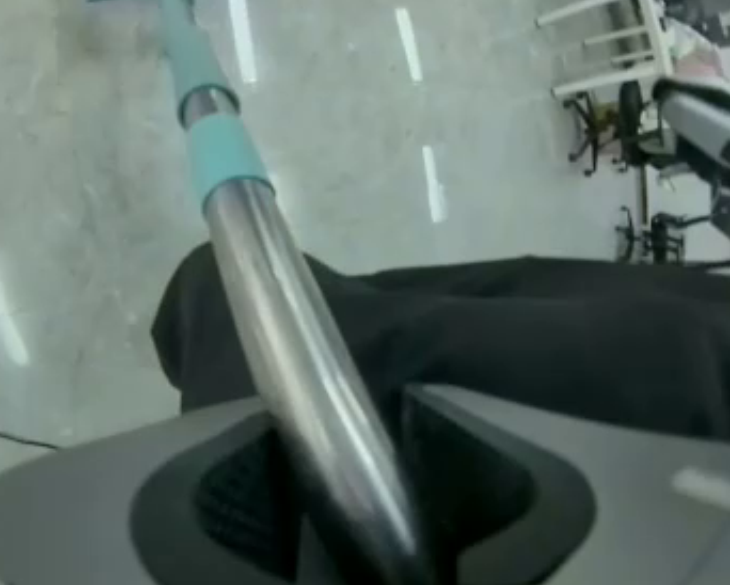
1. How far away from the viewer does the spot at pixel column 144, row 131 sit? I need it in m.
0.534 m.
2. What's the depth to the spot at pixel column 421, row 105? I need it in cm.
94.3 cm.
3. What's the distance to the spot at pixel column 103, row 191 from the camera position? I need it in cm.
51.6 cm.
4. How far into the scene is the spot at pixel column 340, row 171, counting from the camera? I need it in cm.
81.6 cm.
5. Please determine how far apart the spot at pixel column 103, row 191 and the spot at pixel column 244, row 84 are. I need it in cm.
40.9 cm.
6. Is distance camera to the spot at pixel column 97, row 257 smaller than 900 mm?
Yes.
